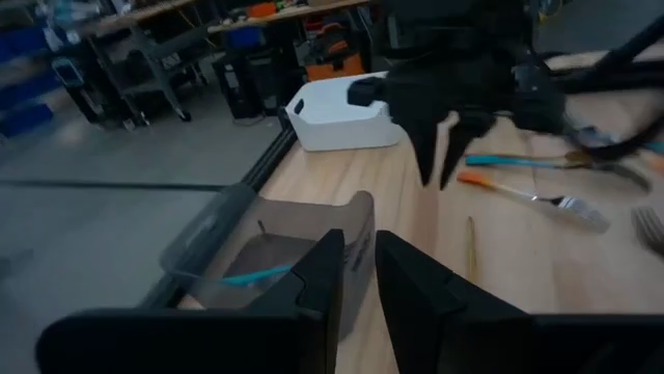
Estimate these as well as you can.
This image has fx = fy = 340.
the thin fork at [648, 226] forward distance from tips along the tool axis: 20.0 cm
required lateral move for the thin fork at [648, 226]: right
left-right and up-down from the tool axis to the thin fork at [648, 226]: 30.0 cm right, then 9.1 cm down
